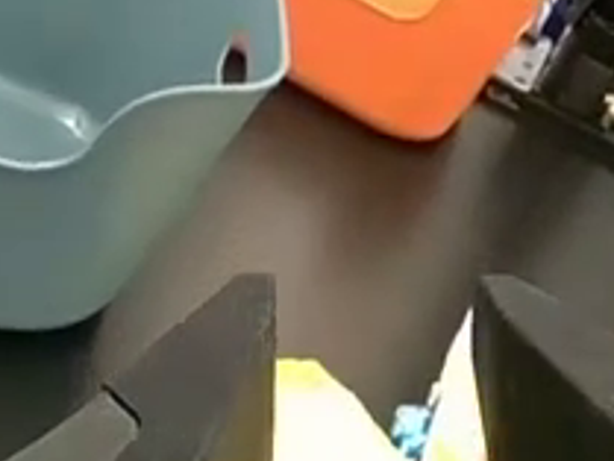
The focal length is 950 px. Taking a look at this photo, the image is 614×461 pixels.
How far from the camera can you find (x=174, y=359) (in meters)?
0.082

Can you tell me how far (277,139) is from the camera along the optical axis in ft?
1.747

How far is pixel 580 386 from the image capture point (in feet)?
0.254

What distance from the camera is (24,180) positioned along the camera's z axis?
0.271 metres

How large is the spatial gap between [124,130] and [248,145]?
245mm

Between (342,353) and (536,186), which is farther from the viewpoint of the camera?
(536,186)

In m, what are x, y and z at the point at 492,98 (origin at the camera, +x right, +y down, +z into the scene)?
(0.145, -0.105, 0.747)

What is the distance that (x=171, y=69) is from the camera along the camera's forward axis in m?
0.412

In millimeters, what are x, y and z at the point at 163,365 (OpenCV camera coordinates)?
(-12, 11, 80)

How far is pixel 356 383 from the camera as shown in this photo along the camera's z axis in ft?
1.246

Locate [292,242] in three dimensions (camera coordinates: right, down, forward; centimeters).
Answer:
(-0.7, 0.5, 44.9)

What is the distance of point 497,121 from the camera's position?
2.324 feet

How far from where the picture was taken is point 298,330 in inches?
15.45

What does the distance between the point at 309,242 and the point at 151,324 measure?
0.116 meters

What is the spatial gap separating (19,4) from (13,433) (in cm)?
20.7

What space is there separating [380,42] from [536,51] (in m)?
0.268

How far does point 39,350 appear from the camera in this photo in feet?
1.062

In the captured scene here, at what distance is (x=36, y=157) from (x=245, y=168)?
0.119 m

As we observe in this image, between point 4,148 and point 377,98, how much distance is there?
251 mm

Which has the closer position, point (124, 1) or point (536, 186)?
point (124, 1)
